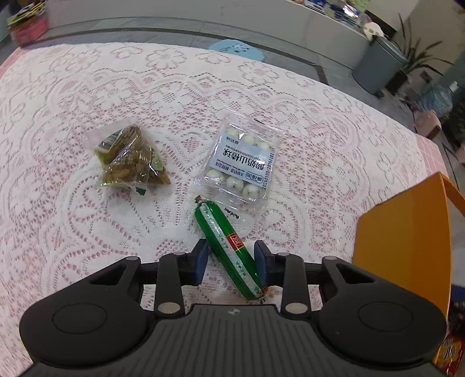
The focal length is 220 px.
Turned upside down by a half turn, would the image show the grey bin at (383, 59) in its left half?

Yes.

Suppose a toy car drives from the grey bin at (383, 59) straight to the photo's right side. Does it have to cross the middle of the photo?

No.

